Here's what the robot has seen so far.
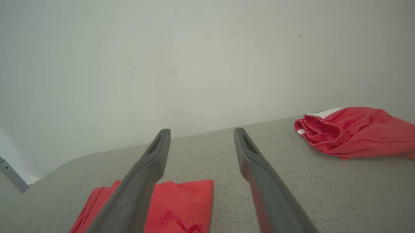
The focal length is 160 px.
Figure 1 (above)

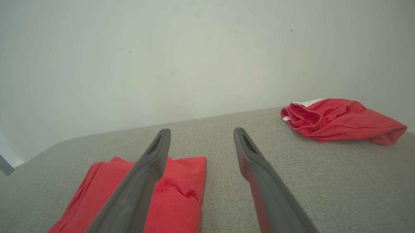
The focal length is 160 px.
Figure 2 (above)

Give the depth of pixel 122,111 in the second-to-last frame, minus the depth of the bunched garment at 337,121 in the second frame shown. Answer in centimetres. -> 38.8 cm
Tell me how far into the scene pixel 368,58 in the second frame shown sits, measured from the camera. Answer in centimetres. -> 51.9 cm
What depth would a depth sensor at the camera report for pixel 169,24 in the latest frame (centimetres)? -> 53.5 cm
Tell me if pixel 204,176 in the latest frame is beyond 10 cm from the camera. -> yes
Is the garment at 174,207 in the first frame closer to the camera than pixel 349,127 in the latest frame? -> yes
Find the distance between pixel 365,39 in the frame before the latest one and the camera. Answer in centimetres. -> 46.0 cm
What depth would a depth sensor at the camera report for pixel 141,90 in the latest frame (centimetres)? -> 64.7 cm
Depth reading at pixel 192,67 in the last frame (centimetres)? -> 59.1 cm
